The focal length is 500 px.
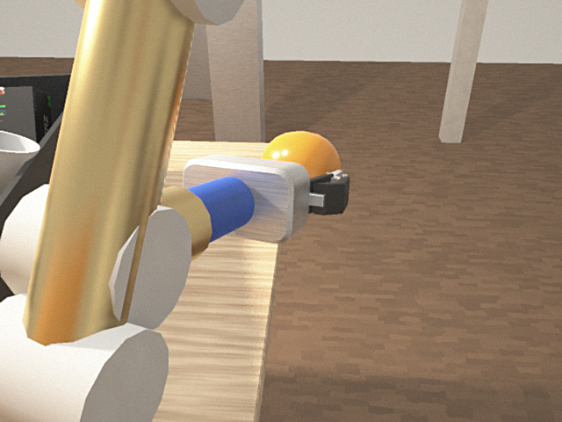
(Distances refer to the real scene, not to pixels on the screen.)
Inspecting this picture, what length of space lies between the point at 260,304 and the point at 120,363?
1.160 ft

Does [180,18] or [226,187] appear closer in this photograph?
[180,18]

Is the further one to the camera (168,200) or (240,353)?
(240,353)

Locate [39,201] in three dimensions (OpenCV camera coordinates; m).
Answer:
(-0.122, -0.005, 0.250)

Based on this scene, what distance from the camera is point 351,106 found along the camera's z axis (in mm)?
3729

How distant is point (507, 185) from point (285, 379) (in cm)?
175.5

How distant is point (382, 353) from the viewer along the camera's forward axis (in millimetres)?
1678

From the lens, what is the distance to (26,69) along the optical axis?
466.6 cm

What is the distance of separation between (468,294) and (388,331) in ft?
1.288

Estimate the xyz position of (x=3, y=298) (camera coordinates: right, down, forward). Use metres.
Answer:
(-0.236, 0.074, 0.422)

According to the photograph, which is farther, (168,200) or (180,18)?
(168,200)

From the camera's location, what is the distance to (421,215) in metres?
2.418

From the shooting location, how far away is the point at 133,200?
225 mm

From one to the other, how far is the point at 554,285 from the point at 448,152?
1.245 meters

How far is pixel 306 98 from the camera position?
3.888 meters

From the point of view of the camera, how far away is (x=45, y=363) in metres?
0.214

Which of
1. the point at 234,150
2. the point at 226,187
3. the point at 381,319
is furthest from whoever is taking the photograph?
the point at 381,319

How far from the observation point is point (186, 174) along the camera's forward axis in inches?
15.87

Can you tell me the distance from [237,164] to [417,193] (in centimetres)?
234.1

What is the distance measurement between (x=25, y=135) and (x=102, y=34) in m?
0.525

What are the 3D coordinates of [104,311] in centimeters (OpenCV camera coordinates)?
(-8.0, 4.5, 22.4)

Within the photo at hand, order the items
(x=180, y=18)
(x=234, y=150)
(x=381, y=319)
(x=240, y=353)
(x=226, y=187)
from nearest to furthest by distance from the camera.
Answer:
(x=180, y=18)
(x=226, y=187)
(x=240, y=353)
(x=234, y=150)
(x=381, y=319)

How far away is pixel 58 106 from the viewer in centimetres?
78.4
